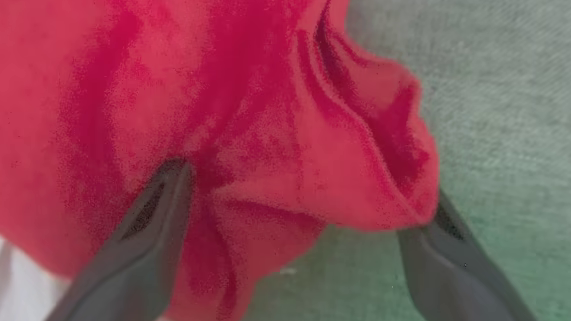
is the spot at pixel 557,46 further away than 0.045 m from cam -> Yes
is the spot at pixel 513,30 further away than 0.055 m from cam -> Yes
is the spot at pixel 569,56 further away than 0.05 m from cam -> Yes
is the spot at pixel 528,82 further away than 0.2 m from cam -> No
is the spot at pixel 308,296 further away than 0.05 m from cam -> Yes
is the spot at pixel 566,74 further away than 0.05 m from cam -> Yes
